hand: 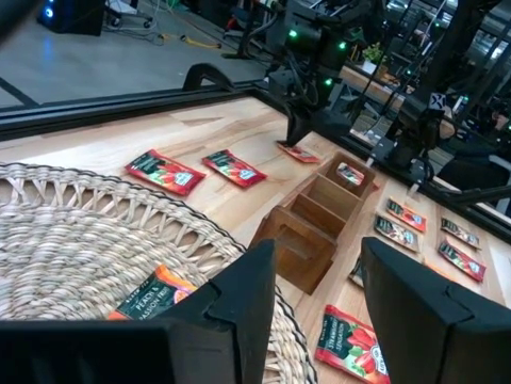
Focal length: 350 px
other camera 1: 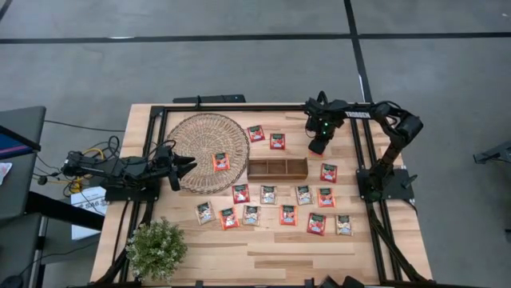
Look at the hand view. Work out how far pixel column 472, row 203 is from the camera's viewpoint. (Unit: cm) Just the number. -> 67.4
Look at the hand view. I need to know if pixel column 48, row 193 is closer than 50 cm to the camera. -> Yes
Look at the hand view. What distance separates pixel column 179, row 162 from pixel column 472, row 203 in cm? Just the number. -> 59.4
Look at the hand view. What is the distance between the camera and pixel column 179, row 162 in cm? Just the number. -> 44.8
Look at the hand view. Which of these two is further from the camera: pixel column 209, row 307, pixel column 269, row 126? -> pixel column 269, row 126
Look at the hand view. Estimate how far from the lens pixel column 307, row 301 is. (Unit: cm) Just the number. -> 32.6
